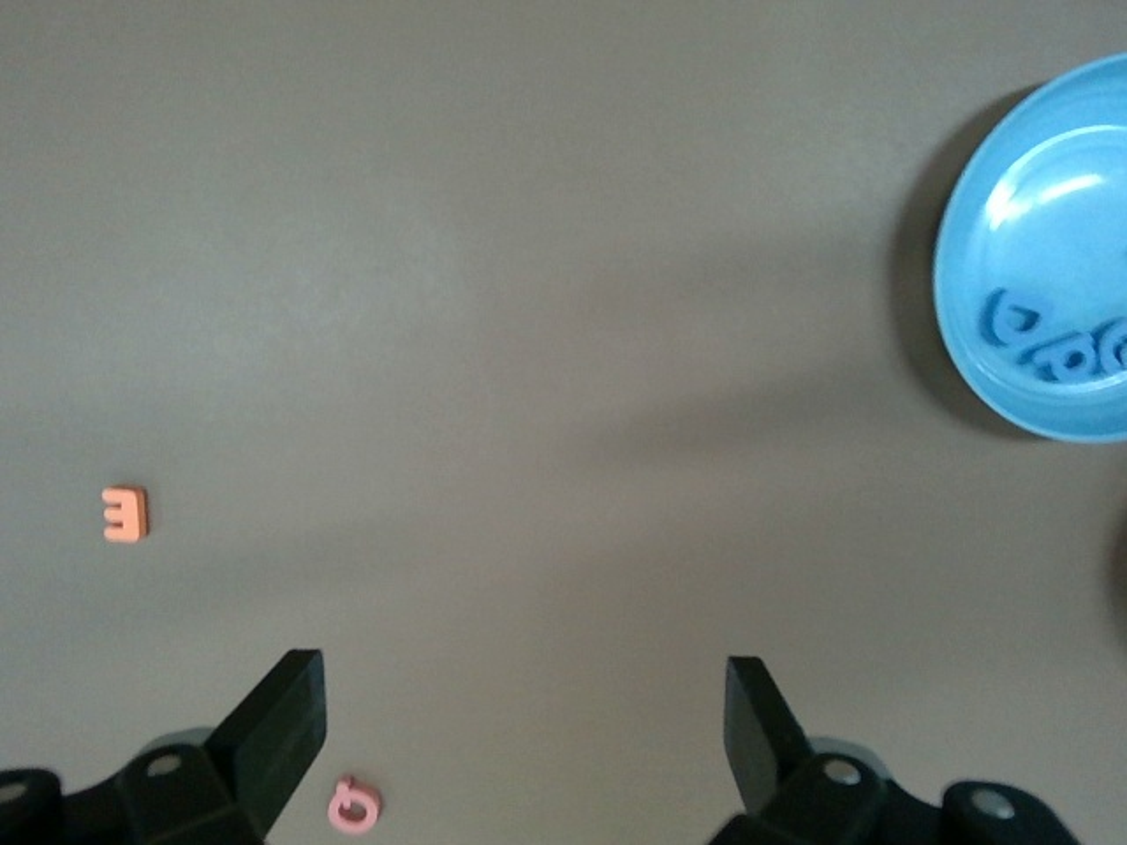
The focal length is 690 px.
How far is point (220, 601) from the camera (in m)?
0.416
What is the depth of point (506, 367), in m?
0.388
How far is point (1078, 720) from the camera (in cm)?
44.3
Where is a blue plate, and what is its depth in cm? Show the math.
Position in the image: (1031, 250)
Opposite edges: (1030, 97), (1030, 428)
Apparent size = 428 − 97 = 331 px
Physical size ≈ 17.3 cm
Distance from the camera = focal length × physical size ÷ apparent size = 690 × 17.3 ÷ 331 = 36.1 cm
